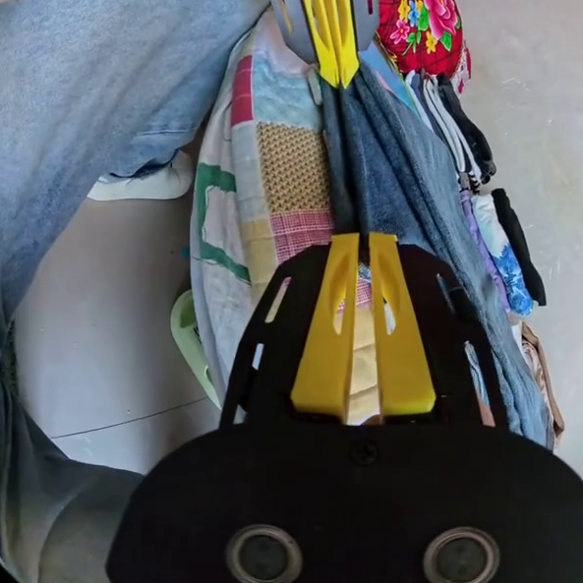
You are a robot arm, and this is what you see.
measured depth of the spot at (372, 127) = 23.8 cm
the spot at (202, 171) depth estimate = 27.8 cm
range to the spot at (564, 195) = 79.1 cm
the spot at (190, 422) depth = 89.8 cm
